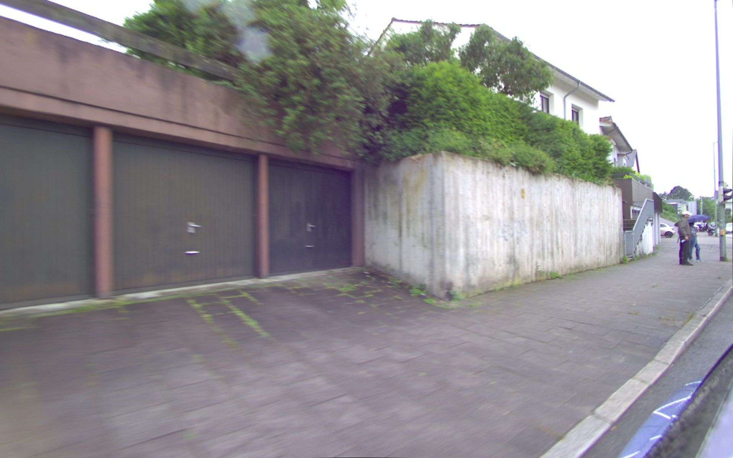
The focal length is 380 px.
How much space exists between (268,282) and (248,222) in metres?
1.16

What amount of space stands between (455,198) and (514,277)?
2.68 metres

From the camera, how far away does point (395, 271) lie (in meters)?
8.15

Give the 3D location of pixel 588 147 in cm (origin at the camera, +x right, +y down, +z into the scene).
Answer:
(756, -247, 1263)

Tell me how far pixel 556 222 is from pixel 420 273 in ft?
15.8

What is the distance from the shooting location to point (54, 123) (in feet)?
15.9

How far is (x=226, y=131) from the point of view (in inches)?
251

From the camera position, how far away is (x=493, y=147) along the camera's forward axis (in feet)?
28.8

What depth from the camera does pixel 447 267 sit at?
691 centimetres

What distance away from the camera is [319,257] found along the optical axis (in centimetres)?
835

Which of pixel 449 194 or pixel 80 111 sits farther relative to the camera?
pixel 449 194

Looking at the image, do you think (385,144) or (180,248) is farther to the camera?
(385,144)

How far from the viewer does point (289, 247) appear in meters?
7.69

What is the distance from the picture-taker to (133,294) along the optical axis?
544 centimetres

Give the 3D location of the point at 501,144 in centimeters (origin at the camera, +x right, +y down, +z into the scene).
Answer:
(344, -189, 933)

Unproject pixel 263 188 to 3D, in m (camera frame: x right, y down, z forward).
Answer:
(-1.83, -0.64, 7.06)

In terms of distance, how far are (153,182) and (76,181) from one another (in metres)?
0.95

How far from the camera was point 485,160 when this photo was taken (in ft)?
25.8

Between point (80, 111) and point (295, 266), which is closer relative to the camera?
point (80, 111)

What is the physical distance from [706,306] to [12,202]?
10.4 m

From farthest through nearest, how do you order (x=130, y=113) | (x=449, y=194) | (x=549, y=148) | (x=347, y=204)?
1. (x=549, y=148)
2. (x=347, y=204)
3. (x=449, y=194)
4. (x=130, y=113)

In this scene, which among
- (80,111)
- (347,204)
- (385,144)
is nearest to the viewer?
(80,111)

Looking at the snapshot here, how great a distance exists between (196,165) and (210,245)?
1313 millimetres
